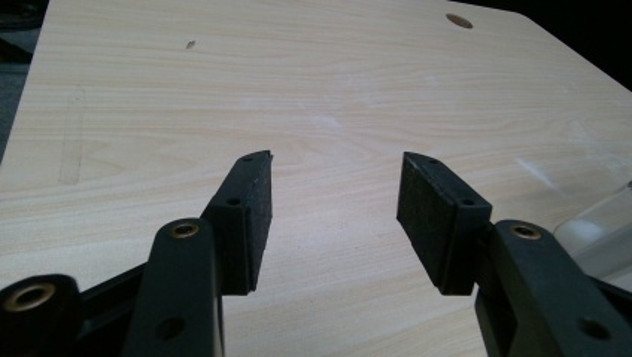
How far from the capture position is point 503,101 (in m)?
0.39

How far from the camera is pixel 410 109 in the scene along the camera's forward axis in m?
0.32

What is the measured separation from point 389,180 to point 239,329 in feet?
0.49

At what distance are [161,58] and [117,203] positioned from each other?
0.14 metres

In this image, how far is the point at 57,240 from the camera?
0.16m

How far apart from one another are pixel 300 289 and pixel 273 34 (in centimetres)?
27.2

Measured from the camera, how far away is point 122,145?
0.668ft

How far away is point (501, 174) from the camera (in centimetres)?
29.1

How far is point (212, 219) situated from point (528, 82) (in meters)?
0.51

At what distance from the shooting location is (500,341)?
66mm

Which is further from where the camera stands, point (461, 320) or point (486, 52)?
point (486, 52)

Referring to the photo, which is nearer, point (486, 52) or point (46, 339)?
point (46, 339)

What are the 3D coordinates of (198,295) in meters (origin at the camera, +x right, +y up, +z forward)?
(-0.020, -0.020, 0.056)

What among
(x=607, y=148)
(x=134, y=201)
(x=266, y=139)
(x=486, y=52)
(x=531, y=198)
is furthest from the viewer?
(x=486, y=52)

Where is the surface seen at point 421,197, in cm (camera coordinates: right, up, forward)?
(3.2, -0.6, 9.7)

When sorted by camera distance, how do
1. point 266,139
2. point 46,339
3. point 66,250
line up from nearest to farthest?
point 46,339 < point 66,250 < point 266,139

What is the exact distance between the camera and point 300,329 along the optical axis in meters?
0.16

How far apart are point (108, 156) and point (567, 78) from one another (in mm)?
622

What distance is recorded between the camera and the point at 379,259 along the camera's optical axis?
200 mm

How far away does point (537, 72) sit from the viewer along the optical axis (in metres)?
0.48

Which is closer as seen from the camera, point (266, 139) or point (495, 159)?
point (266, 139)

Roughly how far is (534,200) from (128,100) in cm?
33.8

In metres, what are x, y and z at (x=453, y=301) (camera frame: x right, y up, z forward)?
(0.085, -0.075, 0.196)
